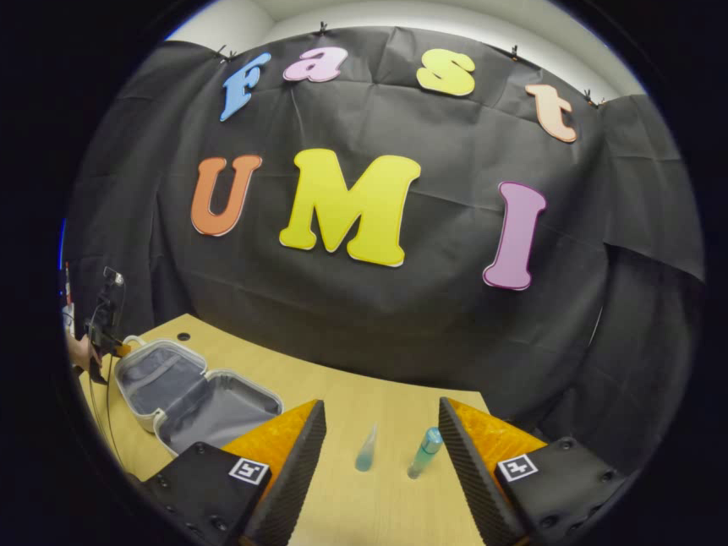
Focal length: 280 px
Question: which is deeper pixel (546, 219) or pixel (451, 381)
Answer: Pixel (451, 381), it's more distant.

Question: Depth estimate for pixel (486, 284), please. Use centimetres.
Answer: It's roughly 72.9 centimeters from the lens.

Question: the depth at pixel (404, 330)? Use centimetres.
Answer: Roughly 79.3 centimeters from the viewpoint.

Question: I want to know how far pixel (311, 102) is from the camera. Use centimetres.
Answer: Roughly 71.4 centimeters.

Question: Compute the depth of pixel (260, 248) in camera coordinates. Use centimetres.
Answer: 83.5 centimeters.

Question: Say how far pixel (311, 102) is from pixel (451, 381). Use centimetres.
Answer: I'd say 110.8 centimeters.

